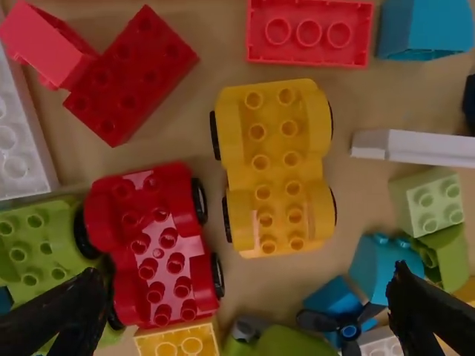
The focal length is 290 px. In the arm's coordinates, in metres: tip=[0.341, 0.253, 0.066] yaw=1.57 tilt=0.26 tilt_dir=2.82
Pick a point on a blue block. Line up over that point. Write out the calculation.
Blue block: at (427, 29)
Where the gripper would land: (235, 224)
Error right in the picture: about 0.092 m
Error up in the picture: about 0.095 m
Picture right, in the arm's axes = (cos(yaw), sin(yaw)) = (cos(1.57), sin(1.57)) = (0.001, 1.000)
Picture up, in the arm's axes = (-sin(yaw), cos(yaw)) = (-1.000, 0.001)
Move = error right * picture right + error up * picture up = 0.092 * (0.001, 1.000) + 0.095 * (-1.000, 0.001) = (-0.095, 0.092) m
New position = tip + move = (0.341, 0.253) + (-0.095, 0.092) = (0.246, 0.345) m
Length of the move = sqrt((-0.095)^2 + 0.092^2) = 0.132 m
Lined up before moving (within 0.02 m)? 0.132 >= 0.02, so no
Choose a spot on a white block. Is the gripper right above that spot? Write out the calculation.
White block: at (423, 147)
Where the gripper would land: (235, 224)
Error right in the picture: about 0.090 m
Error up in the picture: about 0.040 m
Picture right, in the arm's axes = (cos(yaw), sin(yaw)) = (cos(1.57), sin(1.57)) = (0.001, 1.000)
Picture up, in the arm's axes = (-sin(yaw), cos(yaw)) = (-1.000, 0.001)
Move = error right * picture right + error up * picture up = 0.090 * (0.001, 1.000) + 0.040 * (-1.000, 0.001) = (-0.040, 0.090) m
New position = tip + move = (0.341, 0.253) + (-0.040, 0.090) = (0.301, 0.343) m
Length of the move = sqrt((-0.040)^2 + 0.090^2) = 0.098 m
Lined up (within 0.02 m)? 0.098 >= 0.02, so no
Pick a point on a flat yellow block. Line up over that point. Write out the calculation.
Flat yellow block: at (178, 340)
Where the gripper would land: (235, 224)
Error right in the picture: about -0.035 m
Error up in the picture: about -0.078 m
Picture right, in the arm's axes = (cos(yaw), sin(yaw)) = (cos(1.57), sin(1.57)) = (0.001, 1.000)
Picture up, in the arm's axes = (-sin(yaw), cos(yaw)) = (-1.000, 0.001)
Move = error right * picture right + error up * picture up = -0.035 * (0.001, 1.000) + (-0.078) * (-1.000, 0.001) = (0.078, -0.035) m
New position = tip + move = (0.341, 0.253) + (0.078, -0.035) = (0.419, 0.218) m
Length of the move = sqrt(0.078^2 + (-0.035)^2) = 0.085 m
Lined up before moving (within 0.02 m)? 0.085 >= 0.02, so no
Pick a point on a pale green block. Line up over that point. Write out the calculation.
Pale green block: at (429, 200)
Where the gripper would land: (235, 224)
Error right in the picture: about 0.114 m
Error up in the picture: about 0.007 m
Picture right, in the arm's axes = (cos(yaw), sin(yaw)) = (cos(1.57), sin(1.57)) = (0.001, 1.000)
Picture up, in the arm's axes = (-sin(yaw), cos(yaw)) = (-1.000, 0.001)
Move = error right * picture right + error up * picture up = 0.114 * (0.001, 1.000) + 0.007 * (-1.000, 0.001) = (-0.007, 0.114) m
New position = tip + move = (0.341, 0.253) + (-0.007, 0.114) = (0.334, 0.367) m
Length of the move = sqrt((-0.007)^2 + 0.114^2) = 0.114 m
Lined up before moving (within 0.02 m)? 0.114 >= 0.02, so no
